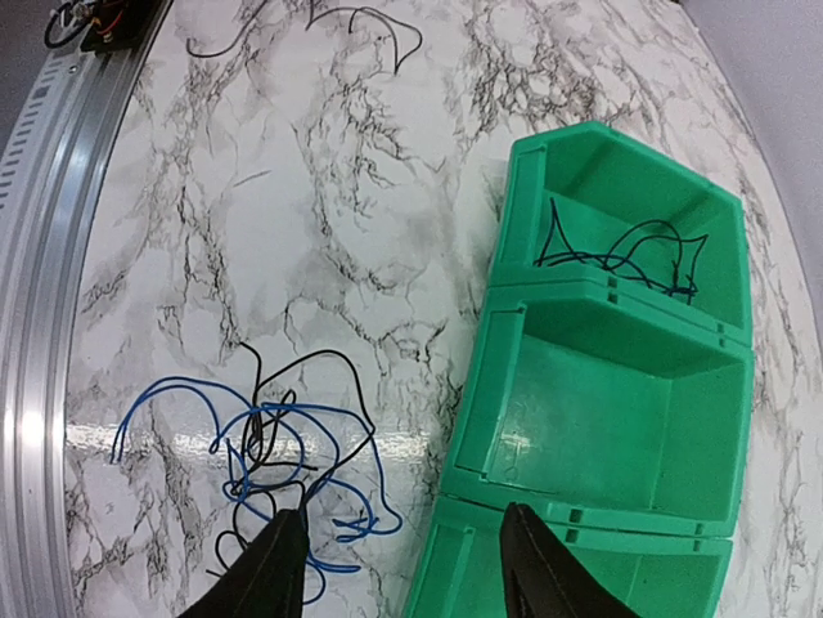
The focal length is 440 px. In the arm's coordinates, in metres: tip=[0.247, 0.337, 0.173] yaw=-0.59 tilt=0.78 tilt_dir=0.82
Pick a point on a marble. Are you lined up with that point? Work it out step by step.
Marble: at (301, 196)
Going straight down, the gripper lands at: (359, 480)
Error right in the image ~ -0.043 m
Error up in the image ~ 0.183 m
Image right, in the arm's axes = (cos(yaw), sin(yaw)) = (cos(-0.59), sin(-0.59)) = (0.831, -0.556)
Image up, in the arm's axes = (-sin(yaw), cos(yaw)) = (0.556, 0.831)
Move = error right * image right + error up * image up = -0.043 * (0.831, -0.556) + 0.183 * (0.556, 0.831) = (0.066, 0.176) m
New position = tip + move = (0.247, 0.337) + (0.066, 0.176) = (0.313, 0.513) m
Distance to move = sqrt(0.066**2 + 0.176**2) = 0.188 m
Lined up (within 0.02 m)? 0.188 >= 0.02, so no
